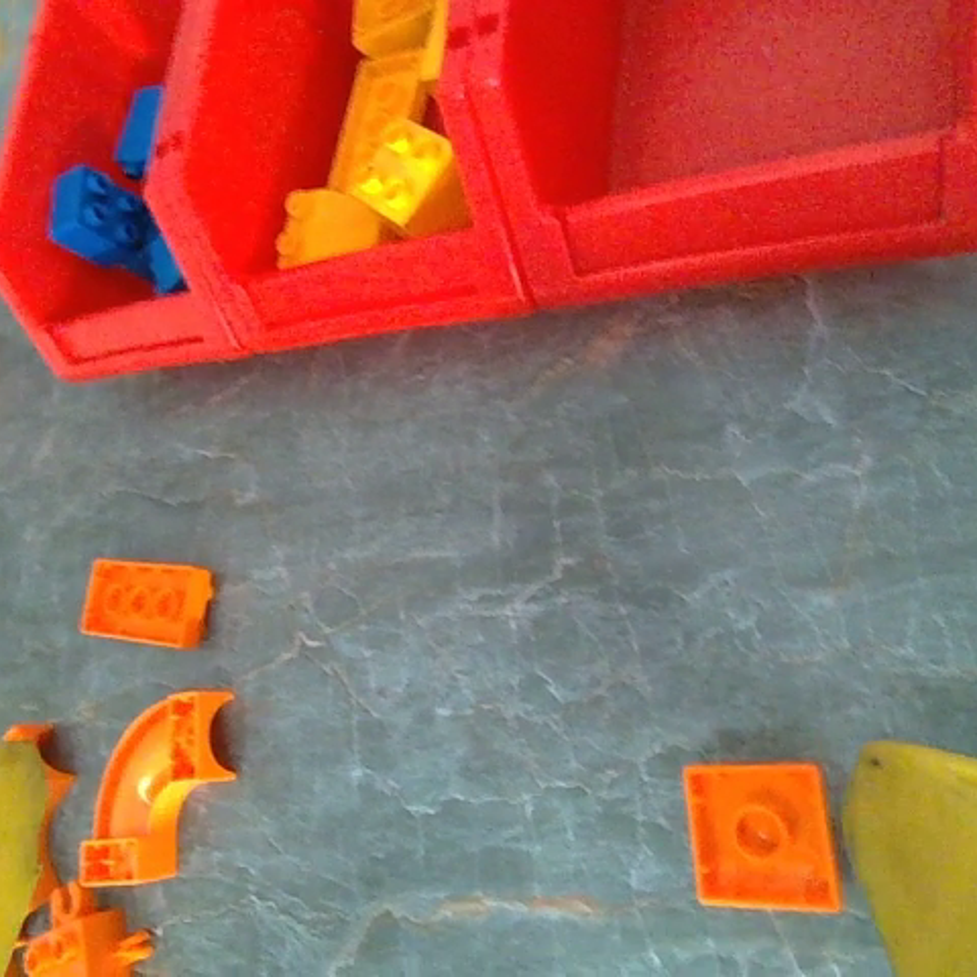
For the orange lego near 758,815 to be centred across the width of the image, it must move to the left.
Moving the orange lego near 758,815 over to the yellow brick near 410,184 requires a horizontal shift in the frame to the left.
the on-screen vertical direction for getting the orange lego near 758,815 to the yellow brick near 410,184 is up
